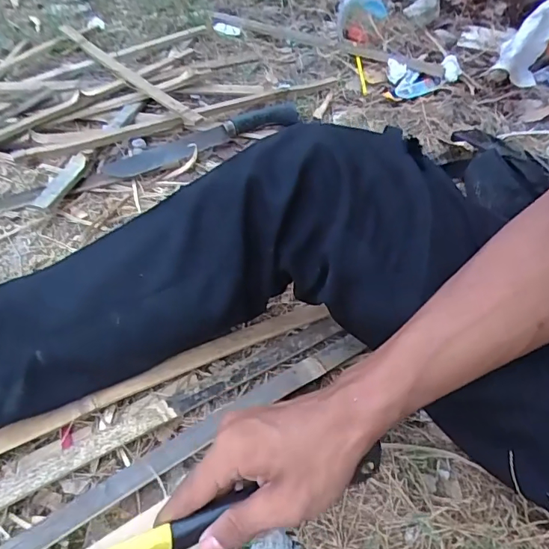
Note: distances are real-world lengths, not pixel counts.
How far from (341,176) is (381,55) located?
2.019ft

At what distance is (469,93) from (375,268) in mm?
613

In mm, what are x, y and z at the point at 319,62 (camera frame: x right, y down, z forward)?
(80, -381, 861)

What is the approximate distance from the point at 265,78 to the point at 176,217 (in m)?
0.506

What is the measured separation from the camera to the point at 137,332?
38.4 cm

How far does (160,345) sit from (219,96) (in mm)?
498

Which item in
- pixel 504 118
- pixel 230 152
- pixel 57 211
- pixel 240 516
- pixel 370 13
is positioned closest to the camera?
pixel 240 516

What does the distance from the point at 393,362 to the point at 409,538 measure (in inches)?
6.50

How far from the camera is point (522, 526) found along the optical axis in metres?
0.352

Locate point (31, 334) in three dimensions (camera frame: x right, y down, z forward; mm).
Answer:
(-191, 47, 378)

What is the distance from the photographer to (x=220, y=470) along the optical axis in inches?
10.88

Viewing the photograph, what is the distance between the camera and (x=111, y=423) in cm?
41.1

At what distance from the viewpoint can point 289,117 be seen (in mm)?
726

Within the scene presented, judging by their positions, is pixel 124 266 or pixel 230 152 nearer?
pixel 124 266

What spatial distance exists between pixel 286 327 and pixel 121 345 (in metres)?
0.155

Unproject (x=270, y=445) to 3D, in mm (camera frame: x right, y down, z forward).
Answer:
(-2, 97, 271)

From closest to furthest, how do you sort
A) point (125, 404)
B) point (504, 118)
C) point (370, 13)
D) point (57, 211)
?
1. point (125, 404)
2. point (57, 211)
3. point (504, 118)
4. point (370, 13)

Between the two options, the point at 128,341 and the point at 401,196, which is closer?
the point at 401,196

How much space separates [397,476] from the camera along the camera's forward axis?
0.391 meters

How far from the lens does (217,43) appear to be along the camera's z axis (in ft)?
2.976

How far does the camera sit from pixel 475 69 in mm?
886

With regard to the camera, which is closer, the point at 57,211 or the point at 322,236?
the point at 322,236

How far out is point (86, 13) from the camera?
1002mm
